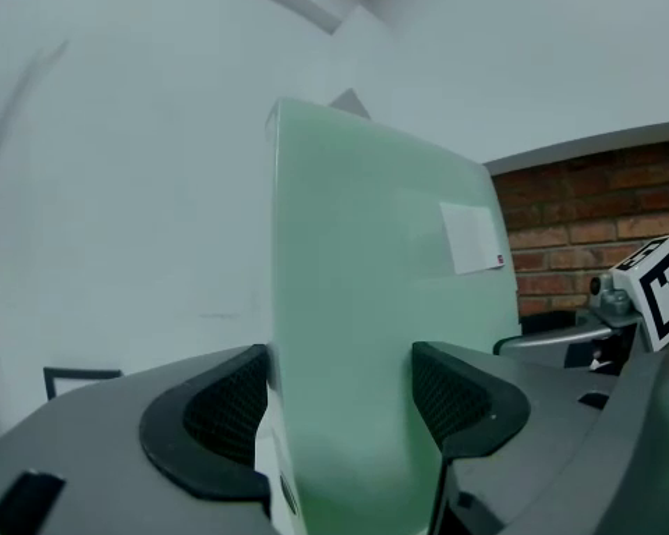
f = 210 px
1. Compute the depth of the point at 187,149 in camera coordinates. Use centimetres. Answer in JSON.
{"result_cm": 34.3}
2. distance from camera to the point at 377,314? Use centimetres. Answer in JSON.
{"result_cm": 9.4}
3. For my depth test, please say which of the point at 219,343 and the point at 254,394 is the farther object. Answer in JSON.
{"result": "point at 219,343"}
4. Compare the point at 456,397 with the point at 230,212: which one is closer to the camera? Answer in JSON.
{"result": "point at 456,397"}
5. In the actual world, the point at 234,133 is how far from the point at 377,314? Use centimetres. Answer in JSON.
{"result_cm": 51.8}
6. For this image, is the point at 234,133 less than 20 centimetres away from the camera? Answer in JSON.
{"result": false}
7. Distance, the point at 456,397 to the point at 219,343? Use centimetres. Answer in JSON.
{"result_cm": 44.7}
